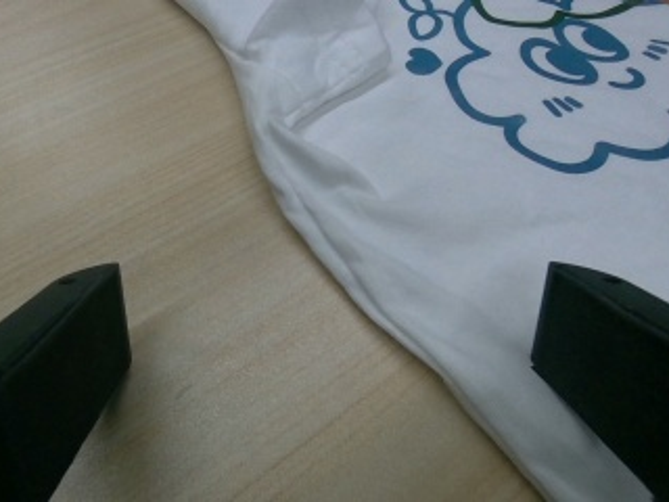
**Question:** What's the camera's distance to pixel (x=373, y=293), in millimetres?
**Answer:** I'd say 108 mm.

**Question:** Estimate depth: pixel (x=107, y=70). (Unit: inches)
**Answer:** Approximately 5.7 in.

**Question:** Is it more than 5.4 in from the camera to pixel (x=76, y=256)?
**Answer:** No.

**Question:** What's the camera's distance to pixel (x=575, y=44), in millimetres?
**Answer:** The depth is 165 mm.

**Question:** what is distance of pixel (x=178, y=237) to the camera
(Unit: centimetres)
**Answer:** 11.3 cm.

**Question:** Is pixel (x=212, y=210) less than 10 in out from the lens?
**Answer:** Yes.

